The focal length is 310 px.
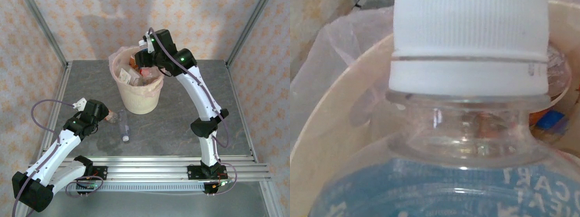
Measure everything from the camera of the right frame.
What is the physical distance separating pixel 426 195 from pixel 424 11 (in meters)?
0.04

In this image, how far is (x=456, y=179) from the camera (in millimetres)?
70

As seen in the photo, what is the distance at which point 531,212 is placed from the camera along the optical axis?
6.5 cm

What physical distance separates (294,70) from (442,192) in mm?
738

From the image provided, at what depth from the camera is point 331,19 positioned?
0.75 meters

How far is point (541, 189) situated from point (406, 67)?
0.145 ft

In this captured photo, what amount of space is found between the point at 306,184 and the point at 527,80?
0.591ft

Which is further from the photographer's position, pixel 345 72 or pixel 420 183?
pixel 345 72

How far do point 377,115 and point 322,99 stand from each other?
0.161 feet

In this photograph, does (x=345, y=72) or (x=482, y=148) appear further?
(x=345, y=72)

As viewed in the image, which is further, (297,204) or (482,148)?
(297,204)

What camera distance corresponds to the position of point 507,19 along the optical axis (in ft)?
0.24

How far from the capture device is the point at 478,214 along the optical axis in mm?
65

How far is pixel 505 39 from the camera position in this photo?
0.237 feet

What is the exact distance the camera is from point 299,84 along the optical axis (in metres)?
0.20

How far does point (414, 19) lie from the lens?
0.250 ft

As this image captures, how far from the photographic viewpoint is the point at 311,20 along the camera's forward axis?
2.325 feet

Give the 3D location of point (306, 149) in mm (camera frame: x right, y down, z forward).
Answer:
(-85, 27, 210)

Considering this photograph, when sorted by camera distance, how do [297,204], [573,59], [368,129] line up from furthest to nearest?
[368,129]
[573,59]
[297,204]

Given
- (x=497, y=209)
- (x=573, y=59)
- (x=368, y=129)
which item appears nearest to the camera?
(x=497, y=209)

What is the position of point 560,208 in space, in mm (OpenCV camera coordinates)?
(28, 22, 66)

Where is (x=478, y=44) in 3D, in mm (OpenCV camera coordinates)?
(10, -15, 71)
